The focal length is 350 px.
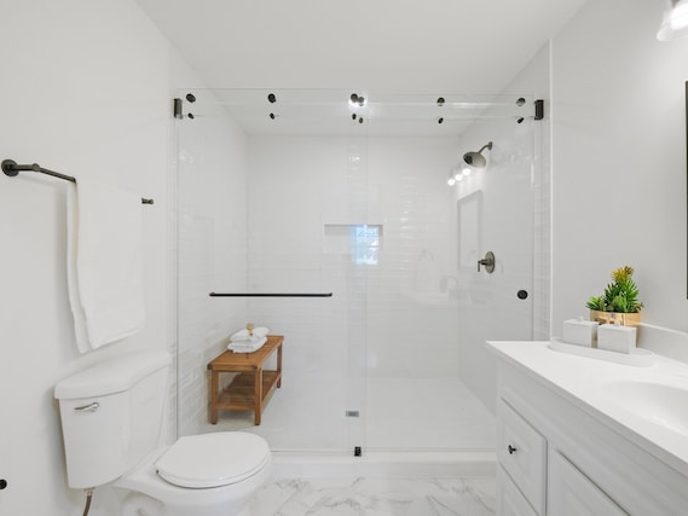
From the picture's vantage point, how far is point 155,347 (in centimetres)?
186

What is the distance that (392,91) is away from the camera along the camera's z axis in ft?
7.83

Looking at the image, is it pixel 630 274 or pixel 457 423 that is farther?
pixel 457 423

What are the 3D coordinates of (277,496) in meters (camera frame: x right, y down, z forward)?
(-0.35, 1.25, 1.85)

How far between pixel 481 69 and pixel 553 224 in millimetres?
1048

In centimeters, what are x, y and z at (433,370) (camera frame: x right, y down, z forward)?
(59, 73, 228)

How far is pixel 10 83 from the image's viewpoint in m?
1.11

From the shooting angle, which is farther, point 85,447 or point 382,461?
point 382,461

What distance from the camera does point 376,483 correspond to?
1930 mm

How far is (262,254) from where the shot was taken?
2.15 meters

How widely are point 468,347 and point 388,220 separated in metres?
0.96

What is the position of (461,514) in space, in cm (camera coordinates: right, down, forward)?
(58, 126, 171)

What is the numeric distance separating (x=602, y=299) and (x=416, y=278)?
3.36 feet

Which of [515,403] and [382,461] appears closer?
[515,403]

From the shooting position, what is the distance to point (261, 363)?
81.4 inches

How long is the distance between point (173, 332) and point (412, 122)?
193 centimetres

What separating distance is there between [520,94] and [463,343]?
5.27 ft

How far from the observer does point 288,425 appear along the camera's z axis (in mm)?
2160

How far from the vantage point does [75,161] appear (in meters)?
1.34

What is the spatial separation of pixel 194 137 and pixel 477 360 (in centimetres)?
224

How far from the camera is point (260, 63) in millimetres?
2129
